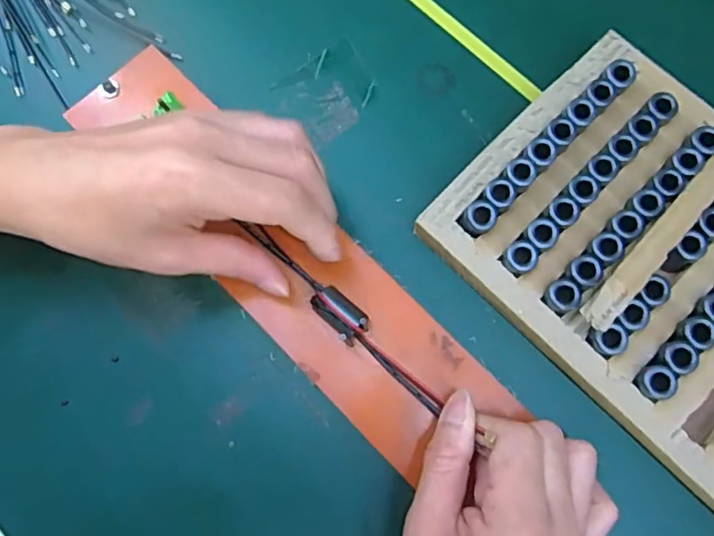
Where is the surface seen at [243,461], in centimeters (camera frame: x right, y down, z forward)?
(-6.2, 10.6, 31.4)

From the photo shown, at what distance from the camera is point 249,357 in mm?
325

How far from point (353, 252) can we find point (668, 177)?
181 mm

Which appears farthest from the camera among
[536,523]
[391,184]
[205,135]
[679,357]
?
[391,184]

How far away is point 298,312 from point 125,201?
11.7cm

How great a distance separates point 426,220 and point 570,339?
10.0cm

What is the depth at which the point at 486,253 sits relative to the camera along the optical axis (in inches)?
12.13

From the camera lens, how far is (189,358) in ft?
1.08

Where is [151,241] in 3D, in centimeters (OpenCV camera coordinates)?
(-9.4, -1.2, 26.1)

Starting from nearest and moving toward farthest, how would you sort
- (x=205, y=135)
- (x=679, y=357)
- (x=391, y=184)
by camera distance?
(x=205, y=135) < (x=679, y=357) < (x=391, y=184)

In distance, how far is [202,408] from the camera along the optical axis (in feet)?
1.05

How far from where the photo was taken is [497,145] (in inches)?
12.71

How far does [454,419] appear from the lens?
27.0 cm

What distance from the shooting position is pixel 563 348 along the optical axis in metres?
0.29

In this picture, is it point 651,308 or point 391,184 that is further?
point 391,184

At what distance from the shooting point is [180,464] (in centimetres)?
31.7

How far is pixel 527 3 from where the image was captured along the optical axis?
14.72 inches

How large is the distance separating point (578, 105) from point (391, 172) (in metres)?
0.12

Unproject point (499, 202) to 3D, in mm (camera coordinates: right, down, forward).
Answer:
(79, -36, 303)

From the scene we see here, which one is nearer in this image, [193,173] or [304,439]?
[193,173]

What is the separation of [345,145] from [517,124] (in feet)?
0.35

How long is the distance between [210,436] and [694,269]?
0.28 metres

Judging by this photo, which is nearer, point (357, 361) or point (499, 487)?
point (499, 487)
